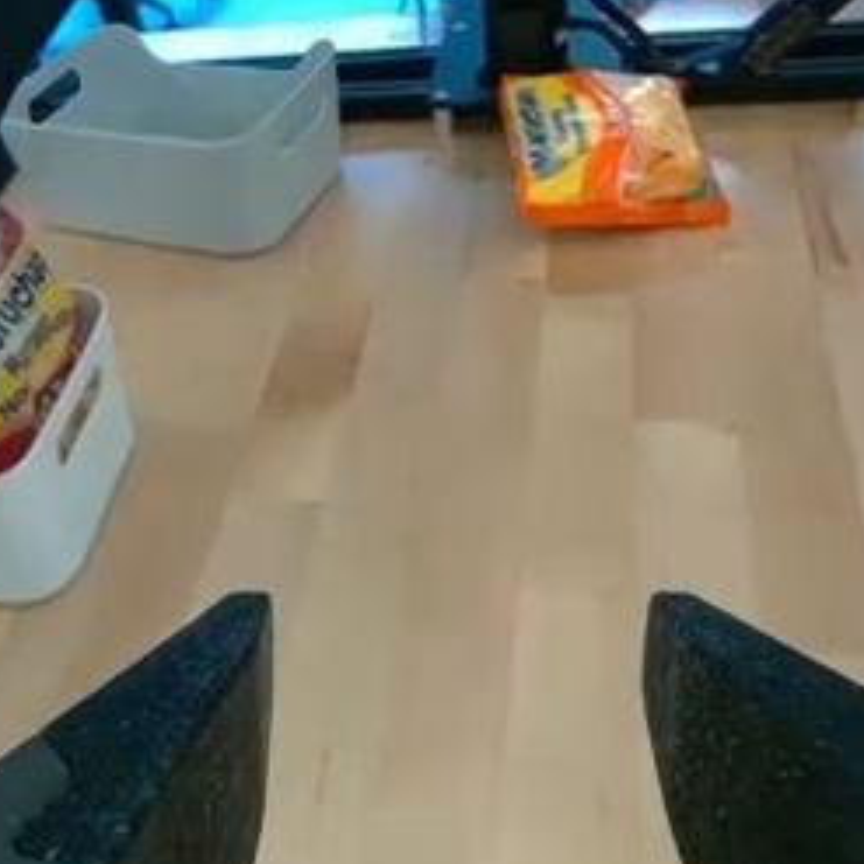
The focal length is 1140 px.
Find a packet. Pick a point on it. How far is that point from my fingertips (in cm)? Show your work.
Where the fingertips would meet: pixel (454, 635), depth ≈ 11.0 cm
Packet: pixel (606, 159), depth ≈ 65.0 cm
Ahead = object depth - fingertip depth = 65.0 - 11.0 = 54.0 cm
Right of the fingertips ≈ 13.8 cm
Down from the fingertips ≈ -17.9 cm
Distance = sqrt(ahead^2 + right^2 + down^2) = sqrt(54.0^2 + 13.8^2 + (-17.9)^2) = 58.5 cm
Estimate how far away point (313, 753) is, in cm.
43.7
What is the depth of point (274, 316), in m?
0.65
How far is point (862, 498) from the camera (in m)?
0.49
